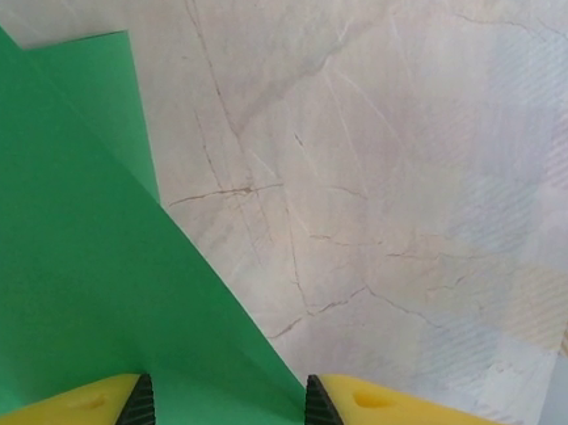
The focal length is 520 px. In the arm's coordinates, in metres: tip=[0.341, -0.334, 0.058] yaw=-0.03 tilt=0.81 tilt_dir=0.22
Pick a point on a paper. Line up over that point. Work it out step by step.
Paper: pixel (8, 231)
Spot straight below the gripper: (215, 391)
Offset right in the image: about -0.023 m
Offset up in the image: about 0.031 m
Image right, in the arm's axes = (cos(yaw), sin(yaw)) = (cos(-0.03), sin(-0.03)) = (1.000, -0.030)
Image up, in the arm's axes = (-sin(yaw), cos(yaw)) = (0.030, 1.000)
Move = offset right * image right + offset up * image up = -0.023 * (1.000, -0.030) + 0.031 * (0.030, 1.000) = (-0.022, 0.032) m
New position = tip + move = (0.341, -0.334) + (-0.022, 0.032) = (0.319, -0.302) m
Distance to move = sqrt((-0.022)^2 + 0.032^2) = 0.039 m
Lined up to begin with (within 0.02 m)? 0.039 >= 0.02, so no
